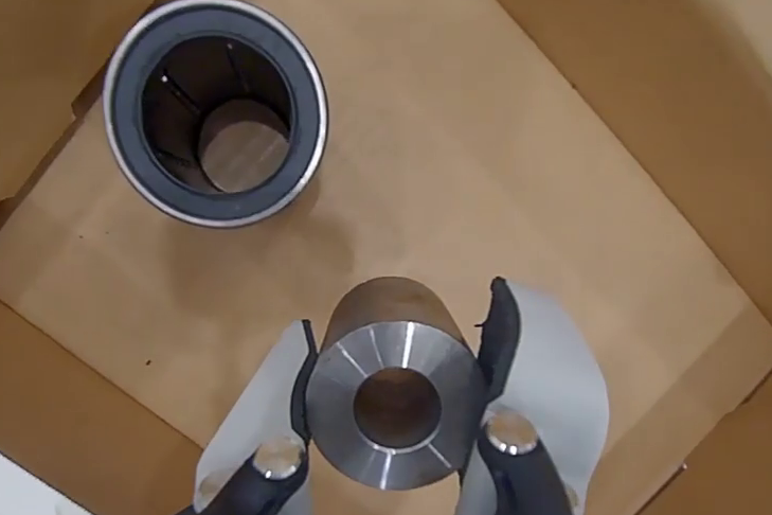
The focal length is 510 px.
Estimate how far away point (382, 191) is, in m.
0.189
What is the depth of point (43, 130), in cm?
16.5
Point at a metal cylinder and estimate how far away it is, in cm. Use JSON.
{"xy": [395, 389], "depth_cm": 10.8}
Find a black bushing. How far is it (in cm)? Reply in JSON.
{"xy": [202, 70], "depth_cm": 13.4}
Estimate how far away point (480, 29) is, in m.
0.180
